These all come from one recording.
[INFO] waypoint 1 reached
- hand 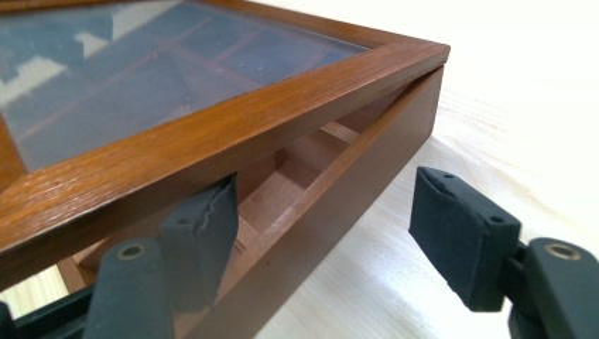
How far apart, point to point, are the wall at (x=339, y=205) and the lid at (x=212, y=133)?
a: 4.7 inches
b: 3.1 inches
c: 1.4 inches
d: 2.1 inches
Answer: b: 3.1 inches
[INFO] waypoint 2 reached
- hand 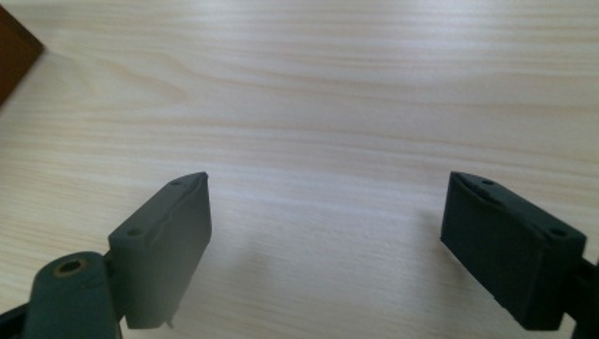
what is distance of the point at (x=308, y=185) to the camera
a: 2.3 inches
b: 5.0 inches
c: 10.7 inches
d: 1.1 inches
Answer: b: 5.0 inches
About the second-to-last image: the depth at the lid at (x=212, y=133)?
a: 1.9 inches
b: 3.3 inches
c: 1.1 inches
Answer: b: 3.3 inches
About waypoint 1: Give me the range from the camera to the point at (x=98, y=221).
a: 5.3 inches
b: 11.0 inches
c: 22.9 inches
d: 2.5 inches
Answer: d: 2.5 inches
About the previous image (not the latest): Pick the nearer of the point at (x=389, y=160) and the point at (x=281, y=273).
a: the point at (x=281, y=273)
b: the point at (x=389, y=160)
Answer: a: the point at (x=281, y=273)
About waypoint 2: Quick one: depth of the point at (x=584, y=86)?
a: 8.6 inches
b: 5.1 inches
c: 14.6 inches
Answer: b: 5.1 inches
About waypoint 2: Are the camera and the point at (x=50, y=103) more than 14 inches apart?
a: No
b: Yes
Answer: a: No
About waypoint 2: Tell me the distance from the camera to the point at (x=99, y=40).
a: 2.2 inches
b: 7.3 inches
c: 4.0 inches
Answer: b: 7.3 inches
